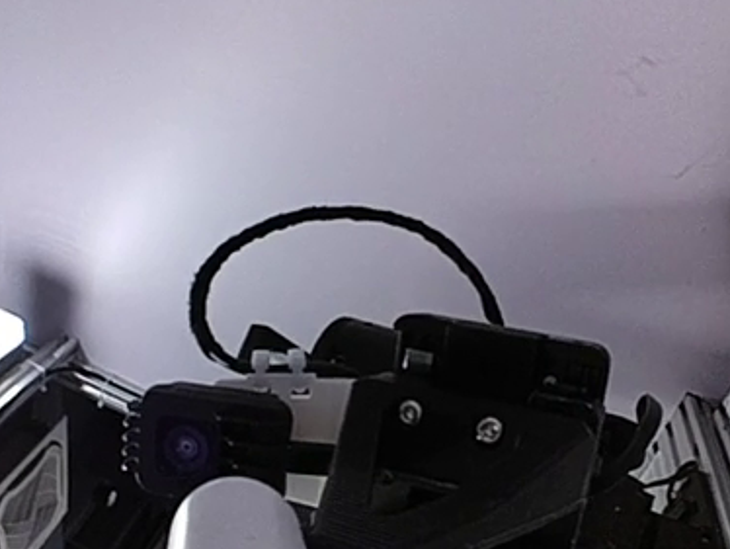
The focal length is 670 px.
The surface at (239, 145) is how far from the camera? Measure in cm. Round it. Estimated at 68 centimetres.
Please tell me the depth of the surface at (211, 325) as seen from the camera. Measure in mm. Around 777 millimetres.
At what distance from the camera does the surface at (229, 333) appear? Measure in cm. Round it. It's roughly 78 centimetres from the lens.
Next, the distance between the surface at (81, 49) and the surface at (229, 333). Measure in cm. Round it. approx 37 centimetres
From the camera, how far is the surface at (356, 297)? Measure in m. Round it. About 0.72 metres from the camera.
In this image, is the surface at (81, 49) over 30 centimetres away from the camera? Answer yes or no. yes
